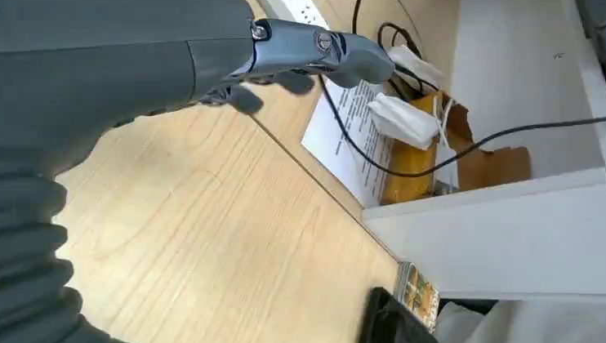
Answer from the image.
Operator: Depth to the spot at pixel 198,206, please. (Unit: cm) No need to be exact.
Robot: It's 27 cm away.
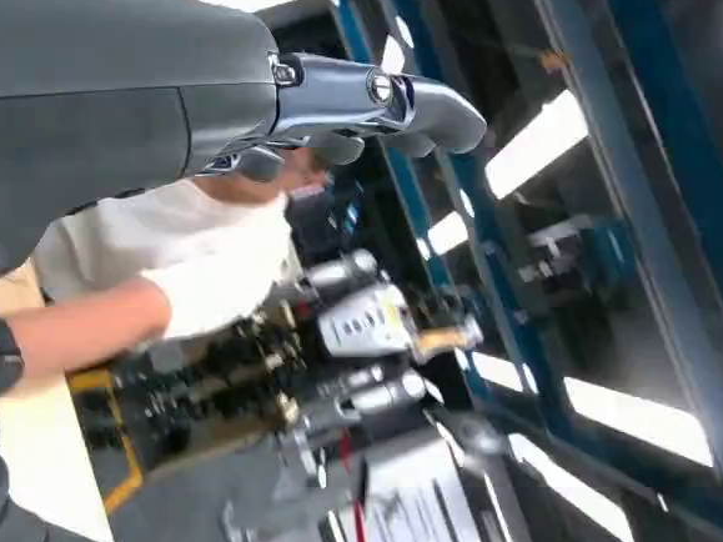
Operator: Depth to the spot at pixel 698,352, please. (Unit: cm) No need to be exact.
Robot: It's 218 cm away.
